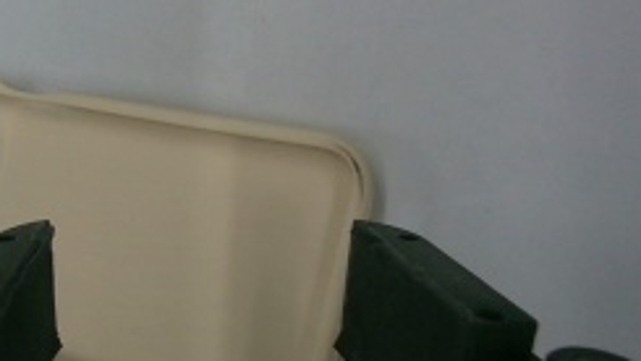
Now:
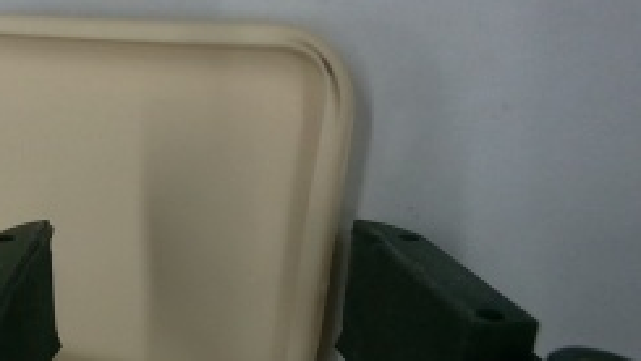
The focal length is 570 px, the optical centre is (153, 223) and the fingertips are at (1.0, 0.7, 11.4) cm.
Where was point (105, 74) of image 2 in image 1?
[179, 151]
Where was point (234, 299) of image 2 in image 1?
[265, 336]
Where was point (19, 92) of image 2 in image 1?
[106, 157]
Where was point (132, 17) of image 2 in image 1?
[204, 111]
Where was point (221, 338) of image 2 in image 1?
out of view
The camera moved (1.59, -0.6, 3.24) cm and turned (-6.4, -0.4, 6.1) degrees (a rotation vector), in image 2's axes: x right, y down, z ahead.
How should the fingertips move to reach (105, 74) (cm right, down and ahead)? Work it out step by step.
Match in image 1: (179, 151)
Lens distortion: small
Without the rotation = (179, 151) rotated by (6.4, 0.4, -6.1) degrees = (172, 83)
Parallax in x = 172 - 105 = 67 px
Pixels from centre = 172 - 153 = 19 px
Depth = (focal length × move right - pixels from centre × move ahead) / parallax = (570 × 1.59 - 19 × 3.24) / 67 = (906.3 - 61.56) / 67 = 844.74 / 67 = 12.6 cm
Right of the camera = (x - centre x) × depth / focal length = (105 - 153) × 12.6 / 570 = -1.1 cm
Down from the camera = (y - centre y) × depth / focal length = (74 - 223) × 12.6 / 570 = -3.3 cm
From the fingertips = (right, down, depth) - fingertips = (-1.1, -3.3, 12.6) - (1.0, 0.7, 11.4) = (-2.1, -4.0, 1.2) cm
Between the fingers? no
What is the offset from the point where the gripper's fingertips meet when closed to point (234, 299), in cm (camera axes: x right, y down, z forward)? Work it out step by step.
Match in image 1: (265, 336)
Lens distortion: small
Without the rotation = (265, 336) rotated by (6.4, 0.4, -6.1) degrees = (275, 259)
Parallax in x = 275 - 234 = 41 px
Pixels from centre = 275 - 153 = 122 px
Depth = (focal length × move right - pixels from centre × move ahead) / parallax = (570 × 1.59 - 122 × 3.24) / 41 = (906.3 - 395.28) / 41 = 511.02 / 41 = 12.5 cm
Right of the camera = (x - centre x) × depth / focal length = (234 - 153) × 12.5 / 570 = 1.8 cm
Down from the camera = (y - centre y) × depth / focal length = (299 - 223) × 12.5 / 570 = 1.7 cm
From the fingertips = (right, down, depth) - fingertips = (1.8, 1.7, 12.5) - (1.0, 0.7, 11.4) = (0.8, 1.0, 1.1) cm
Between the fingers? maybe
